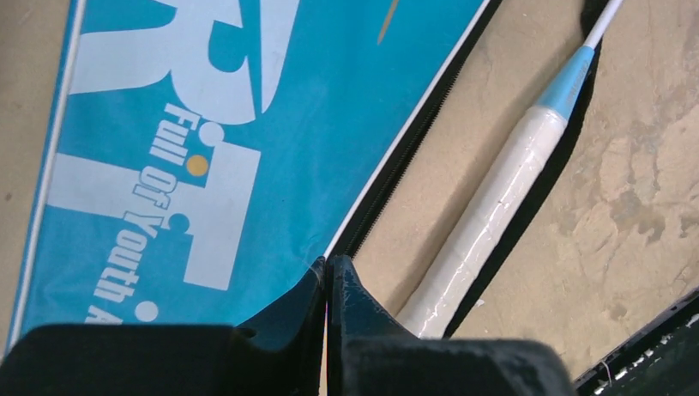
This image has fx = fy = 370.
distance from camera to pixel x=349, y=176 (centimetres) = 21.6
closest to lens, pixel x=119, y=177 or pixel x=678, y=295 = pixel x=119, y=177
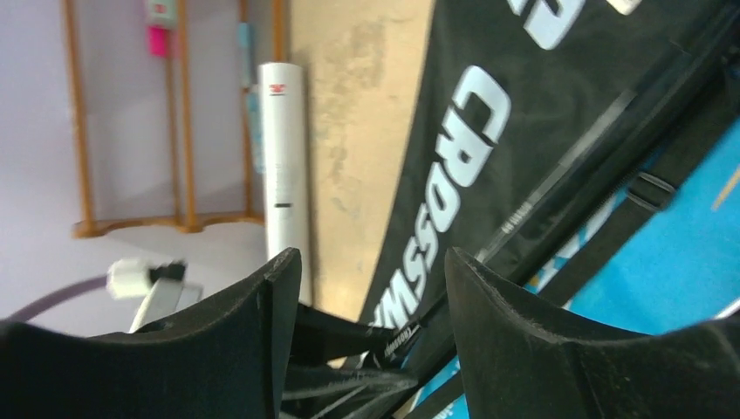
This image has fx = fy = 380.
distance from camera to pixel x=660, y=97 (centimetres) = 20.4
closest to lens, pixel x=366, y=396 or pixel x=239, y=192 = pixel x=366, y=396
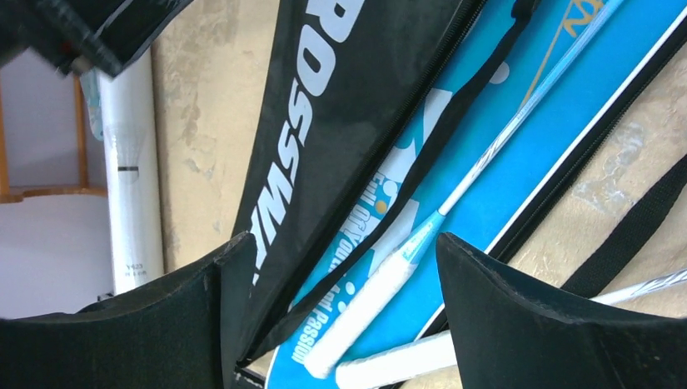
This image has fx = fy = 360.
distance from camera to pixel x=385, y=17 (centimetres) = 27.9
closest to lens, pixel x=364, y=168 or pixel x=263, y=256 = pixel x=364, y=168
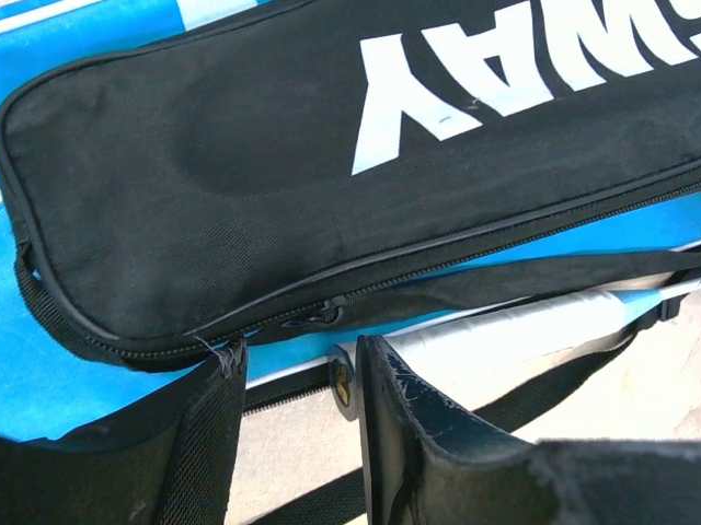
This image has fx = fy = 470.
distance from camera to pixel x=151, y=79 (centimetres) = 14.0
closest to lens, pixel x=210, y=310 or pixel x=615, y=195 = pixel x=210, y=310
